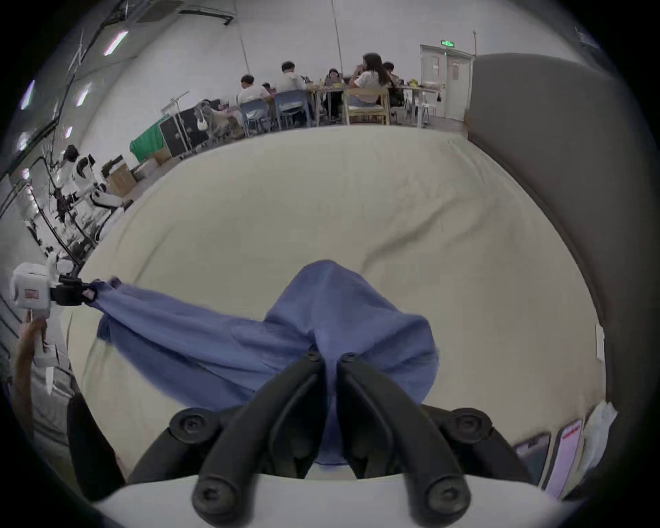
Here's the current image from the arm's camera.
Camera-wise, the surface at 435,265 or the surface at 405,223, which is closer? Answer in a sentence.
Weighing the surface at 435,265 against the surface at 405,223 for camera distance, the nearer is the surface at 435,265.
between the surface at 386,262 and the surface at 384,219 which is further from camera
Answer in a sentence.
Given the surface at 386,262 and the surface at 384,219, the farther one from the lens is the surface at 384,219.
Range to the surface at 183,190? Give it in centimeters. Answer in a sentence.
In camera coordinates, the surface at 183,190 has a depth of 61.9 centimetres.
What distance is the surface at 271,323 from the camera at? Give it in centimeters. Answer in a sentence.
The z-distance from the camera to the surface at 271,323 is 18.4 centimetres.
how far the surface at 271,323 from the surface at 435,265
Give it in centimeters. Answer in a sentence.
The distance separating the surface at 271,323 and the surface at 435,265 is roughly 23.9 centimetres.
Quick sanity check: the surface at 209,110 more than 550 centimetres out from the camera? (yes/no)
No.
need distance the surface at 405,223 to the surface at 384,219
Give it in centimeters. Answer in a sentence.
As the crow flies, the surface at 405,223 to the surface at 384,219 is 3.9 centimetres.
